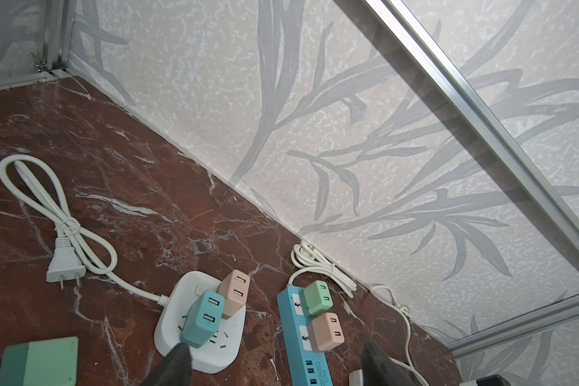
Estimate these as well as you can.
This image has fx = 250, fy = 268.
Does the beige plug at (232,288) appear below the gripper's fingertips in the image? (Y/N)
N.
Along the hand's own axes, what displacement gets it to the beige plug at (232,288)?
Left: 4.9 centimeters / down: 11.3 centimeters / forward: 16.3 centimeters.
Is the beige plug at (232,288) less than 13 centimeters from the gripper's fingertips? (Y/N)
N.
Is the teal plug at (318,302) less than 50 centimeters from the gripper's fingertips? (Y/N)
Y.
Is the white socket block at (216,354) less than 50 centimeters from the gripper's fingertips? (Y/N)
Y.
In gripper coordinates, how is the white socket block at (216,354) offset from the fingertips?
Left: 6.7 centimeters / down: 16.9 centimeters / forward: 12.5 centimeters.
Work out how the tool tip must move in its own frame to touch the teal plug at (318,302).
Right: 6.8 centimeters / down: 19.5 centimeters / forward: 22.4 centimeters.
